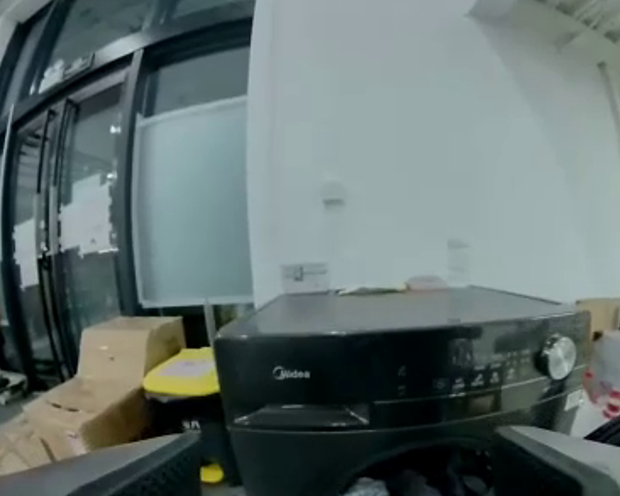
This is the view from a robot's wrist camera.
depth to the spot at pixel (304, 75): 1150 millimeters
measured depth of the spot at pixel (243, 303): 1465 millimeters
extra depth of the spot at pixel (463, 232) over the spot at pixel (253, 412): 769 millimeters
